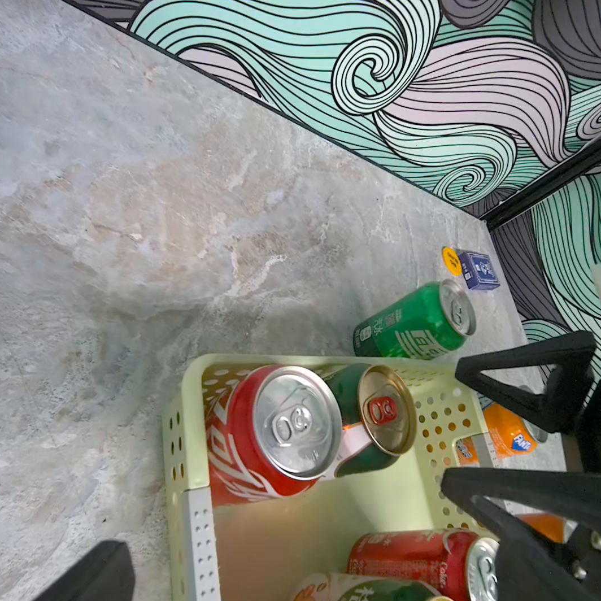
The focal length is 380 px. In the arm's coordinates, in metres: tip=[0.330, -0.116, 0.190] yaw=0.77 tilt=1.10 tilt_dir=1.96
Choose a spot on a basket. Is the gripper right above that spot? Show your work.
Basket: pixel (242, 552)
Where the gripper would land: (128, 564)
Offset right in the picture ≈ 0.073 m
Offset up in the picture ≈ 0.007 m
Picture right, in the arm's axes = (cos(yaw), sin(yaw)) = (cos(0.77), sin(0.77)) = (0.718, 0.696)
Picture up, in the arm's axes = (-sin(yaw), cos(yaw)) = (-0.696, 0.718)
Move = offset right × picture right + offset up × picture up = 0.073 × (0.718, 0.696) + 0.007 × (-0.696, 0.718) = (0.048, 0.056) m
Goal = tip + move = (0.330, -0.116) + (0.048, 0.056) = (0.378, -0.060) m
Length of the move = √(0.048² + 0.056²) = 0.074 m
Lined up (within 0.02 m)? 0.074 ≥ 0.02, so no
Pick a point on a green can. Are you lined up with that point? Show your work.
Green can: pixel (430, 321)
Where the gripper would land: (128, 564)
Offset right in the picture ≈ 0.194 m
Offset up in the picture ≈ 0.180 m
Picture right, in the arm's axes = (cos(yaw), sin(yaw)) = (cos(0.77), sin(0.77)) = (0.718, 0.696)
Picture up, in the arm's axes = (-sin(yaw), cos(yaw)) = (-0.696, 0.718)
Move = offset right × picture right + offset up × picture up = 0.194 × (0.718, 0.696) + 0.180 × (-0.696, 0.718) = (0.014, 0.264) m
Goal = tip + move = (0.330, -0.116) + (0.014, 0.264) = (0.344, 0.148) m
Length of the move = √(0.014² + 0.264²) = 0.264 m
Lined up (within 0.02 m)? 0.264 ≥ 0.02, so no
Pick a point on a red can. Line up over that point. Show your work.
Red can: pixel (449, 558)
Where the gripper would land: (128, 564)
Offset right in the picture ≈ 0.170 m
Offset up in the picture ≈ 0.003 m
Picture right, in the arm's axes = (cos(yaw), sin(yaw)) = (cos(0.77), sin(0.77)) = (0.718, 0.696)
Picture up, in the arm's axes = (-sin(yaw), cos(yaw)) = (-0.696, 0.718)
Move = offset right × picture right + offset up × picture up = 0.170 × (0.718, 0.696) + 0.003 × (-0.696, 0.718) = (0.120, 0.120) m
Goal = tip + move = (0.330, -0.116) + (0.120, 0.120) = (0.450, 0.004) m
Length of the move = √(0.120² + 0.120²) = 0.170 m
Already lined up (within 0.02 m)? 0.170 ≥ 0.02, so no
